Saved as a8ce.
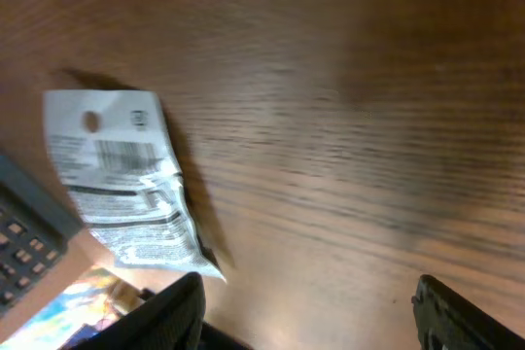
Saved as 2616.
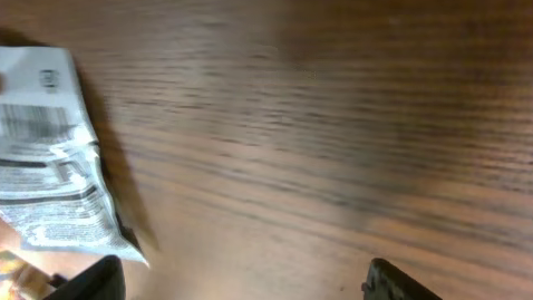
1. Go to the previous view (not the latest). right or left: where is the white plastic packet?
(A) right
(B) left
(B) left
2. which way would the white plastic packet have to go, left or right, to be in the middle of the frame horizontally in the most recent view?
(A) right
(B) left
(A) right
